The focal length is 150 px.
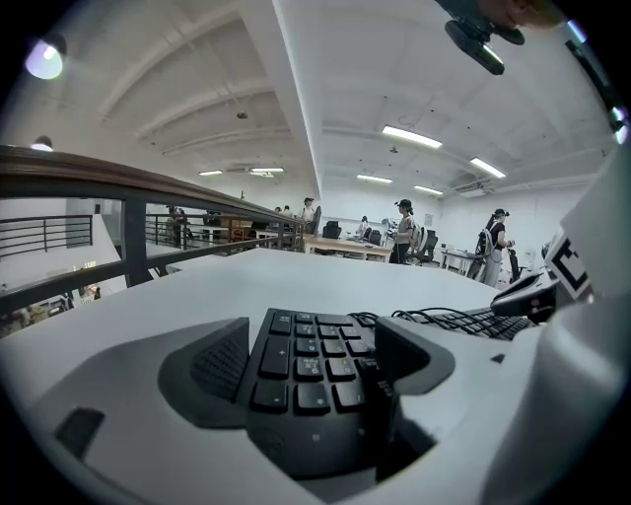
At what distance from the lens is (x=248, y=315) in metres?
0.23
